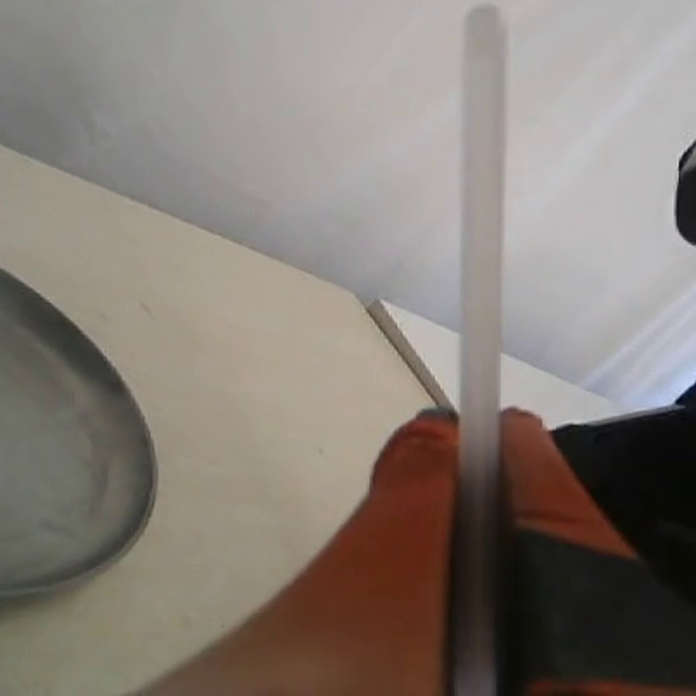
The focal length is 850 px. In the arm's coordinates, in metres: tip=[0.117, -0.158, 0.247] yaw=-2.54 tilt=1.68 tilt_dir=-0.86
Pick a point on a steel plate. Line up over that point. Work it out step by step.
Steel plate: pixel (23, 474)
Where the gripper would land: below the picture
Error right in the picture ≈ -0.059 m
Error up in the picture ≈ 0.311 m
Picture right, in the arm's axes = (cos(yaw), sin(yaw)) = (cos(-2.54), sin(-2.54)) = (-0.824, -0.566)
Picture up, in the arm's axes = (-sin(yaw), cos(yaw)) = (0.566, -0.824)
Move = error right · picture right + error up · picture up = -0.059 · (-0.824, -0.566) + 0.311 · (0.566, -0.824) = (0.225, -0.223) m
New position = tip + move = (0.117, -0.158) + (0.225, -0.223) = (0.342, -0.381) m
Length of the move = √(0.225² + (-0.223)²) = 0.317 m
Already lined up (within 0.02 m)? 0.317 ≥ 0.02, so no
